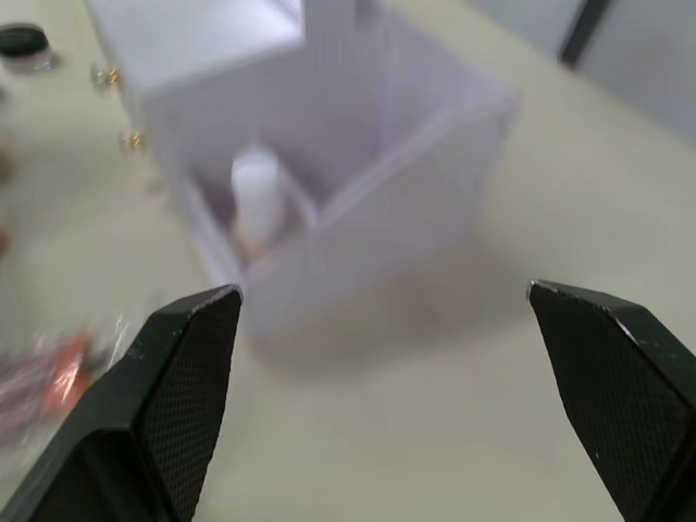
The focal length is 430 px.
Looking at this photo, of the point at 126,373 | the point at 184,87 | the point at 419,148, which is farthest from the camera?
the point at 184,87

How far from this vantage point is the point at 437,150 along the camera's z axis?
8.59 inches

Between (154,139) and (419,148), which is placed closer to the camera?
(419,148)

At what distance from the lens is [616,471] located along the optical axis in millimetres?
70

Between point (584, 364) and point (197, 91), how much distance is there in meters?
0.24

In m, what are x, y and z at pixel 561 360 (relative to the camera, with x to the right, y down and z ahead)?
(0.044, 0.021, 0.088)

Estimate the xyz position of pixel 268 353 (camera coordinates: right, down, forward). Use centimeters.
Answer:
(-5.2, 6.2, 28.0)

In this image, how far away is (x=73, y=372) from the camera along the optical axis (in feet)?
0.85

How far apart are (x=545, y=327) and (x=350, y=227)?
0.15m

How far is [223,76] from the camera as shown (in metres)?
0.25

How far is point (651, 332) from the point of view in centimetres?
6.7

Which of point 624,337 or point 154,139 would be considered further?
point 154,139

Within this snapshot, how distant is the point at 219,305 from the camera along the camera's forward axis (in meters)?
0.09

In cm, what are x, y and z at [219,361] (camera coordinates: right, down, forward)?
(-2.5, 2.0, 8.3)

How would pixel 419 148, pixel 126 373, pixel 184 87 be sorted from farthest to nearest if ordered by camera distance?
pixel 184 87, pixel 419 148, pixel 126 373

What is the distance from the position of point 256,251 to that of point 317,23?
14.3 centimetres

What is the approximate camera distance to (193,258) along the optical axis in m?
0.32

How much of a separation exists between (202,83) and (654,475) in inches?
10.53

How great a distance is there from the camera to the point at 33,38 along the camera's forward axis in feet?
1.48

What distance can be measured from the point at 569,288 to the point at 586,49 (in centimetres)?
68.1

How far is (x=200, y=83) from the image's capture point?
0.25m
